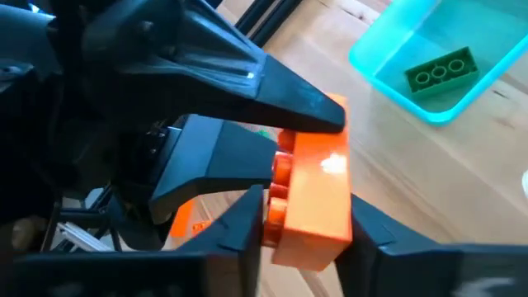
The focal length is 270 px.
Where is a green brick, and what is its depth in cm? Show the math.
Position in the image: (450, 73)
Edges: (436, 58), (448, 91)
Size in the image = √((448 - 436)² + (91 - 58)²) = 35 px
True size ≈ 3.9 cm
Depth = focal length × true size / size in the image = 270 × 3.9 / 35 = 30.1 cm
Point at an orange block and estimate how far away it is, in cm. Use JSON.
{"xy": [312, 238], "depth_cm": 7.7}
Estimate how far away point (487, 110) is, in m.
0.273
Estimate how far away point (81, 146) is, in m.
0.100
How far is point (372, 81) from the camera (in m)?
0.313
